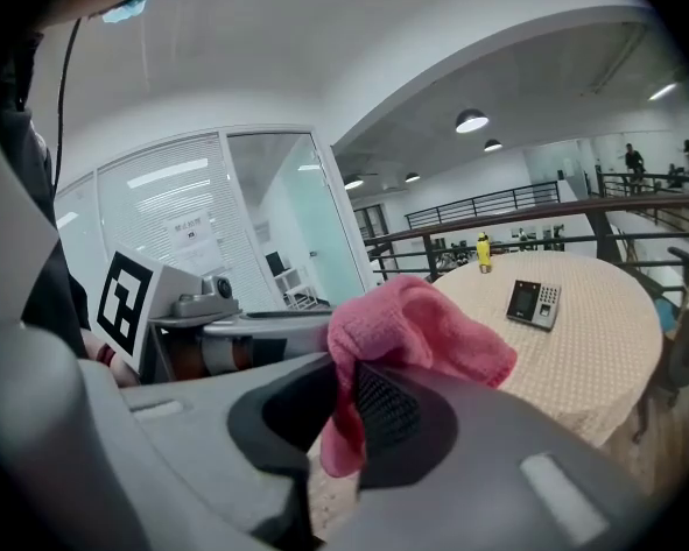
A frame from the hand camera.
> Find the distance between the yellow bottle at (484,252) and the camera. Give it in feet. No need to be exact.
3
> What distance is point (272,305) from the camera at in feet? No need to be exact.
5
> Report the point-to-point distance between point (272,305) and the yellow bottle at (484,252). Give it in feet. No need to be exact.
5
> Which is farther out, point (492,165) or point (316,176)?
point (492,165)
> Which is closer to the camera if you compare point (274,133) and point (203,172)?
point (203,172)
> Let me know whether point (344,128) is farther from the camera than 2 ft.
Yes.
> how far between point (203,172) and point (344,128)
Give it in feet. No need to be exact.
5
